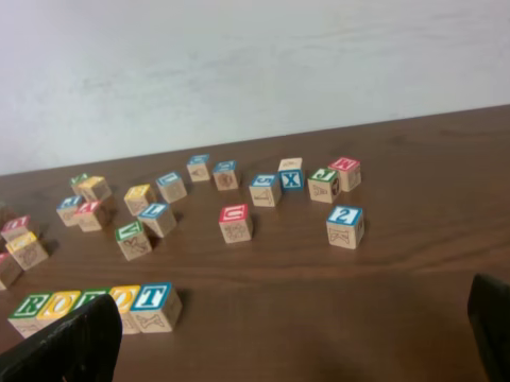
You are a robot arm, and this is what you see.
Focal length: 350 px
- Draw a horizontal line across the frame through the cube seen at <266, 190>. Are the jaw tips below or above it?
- The jaw tips appear below the cube seen at <266, 190> in the frame.
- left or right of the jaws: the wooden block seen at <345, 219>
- Pretty sure it's right.
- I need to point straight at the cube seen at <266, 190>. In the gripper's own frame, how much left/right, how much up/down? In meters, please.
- It's 0.022 meters left and 0.107 meters down.
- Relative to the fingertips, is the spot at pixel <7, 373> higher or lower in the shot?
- In the shot, the spot at pixel <7, 373> appears lower than the fingertips.
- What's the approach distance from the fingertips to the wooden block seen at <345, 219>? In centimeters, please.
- About 22.8 centimeters, forward only.
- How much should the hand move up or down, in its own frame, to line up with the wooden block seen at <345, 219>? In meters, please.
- Move 0.097 meters down.
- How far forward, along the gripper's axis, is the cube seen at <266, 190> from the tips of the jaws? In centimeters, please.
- About 31.5 centimeters, forward only.
